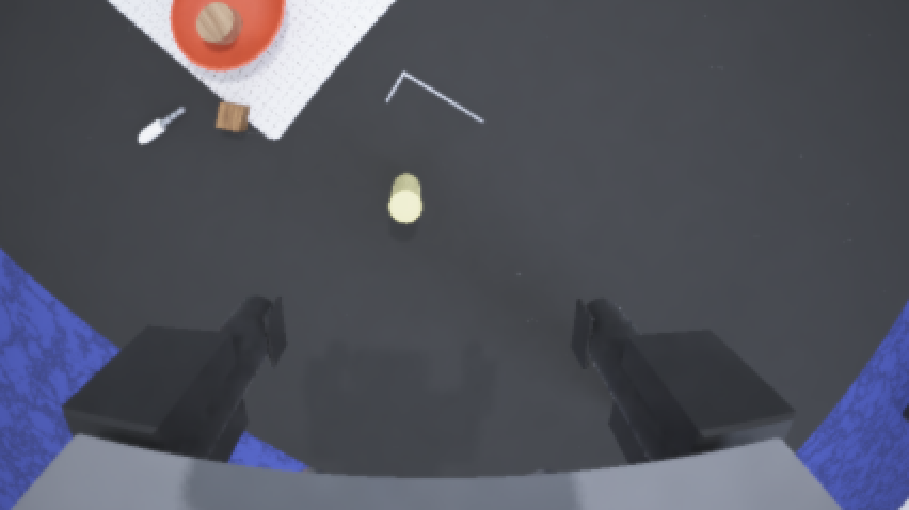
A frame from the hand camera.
Q1. What advance is still needed to bring the fingertips level with the cube? I need it in centimeters. Just the number.
A1. 27.5

Q2. Are my finger tips less than 24 cm off from the hex key?
A2. nope

Q3. Up or down, in the image from the gripper's camera, to point the fingers at the cube?
A3. up

